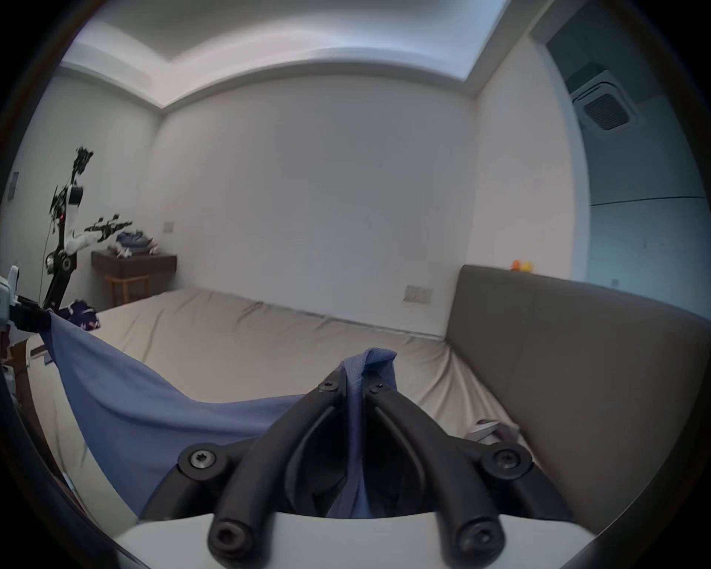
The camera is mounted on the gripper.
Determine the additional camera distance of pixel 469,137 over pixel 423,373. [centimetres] ~24.3 centimetres
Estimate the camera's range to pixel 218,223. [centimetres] ~131.3 centimetres
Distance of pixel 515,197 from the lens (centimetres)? ~74.7 centimetres
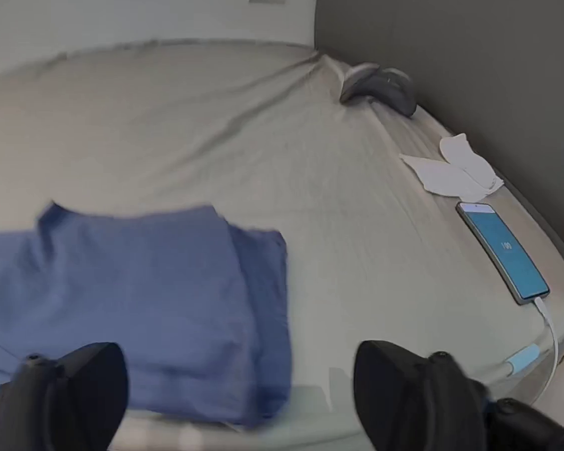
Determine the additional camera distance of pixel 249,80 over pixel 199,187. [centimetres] ~30.9 centimetres
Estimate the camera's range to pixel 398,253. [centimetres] ~26.5 centimetres
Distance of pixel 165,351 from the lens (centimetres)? ~16.7 centimetres
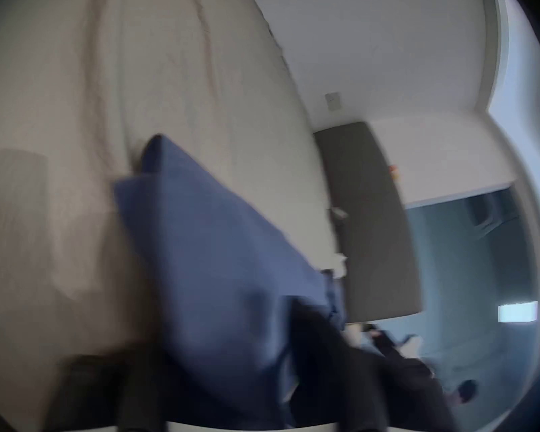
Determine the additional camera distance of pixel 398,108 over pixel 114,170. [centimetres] ~115.9 centimetres
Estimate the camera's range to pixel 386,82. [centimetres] ~103.3 centimetres
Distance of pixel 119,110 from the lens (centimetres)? ~6.4 centimetres
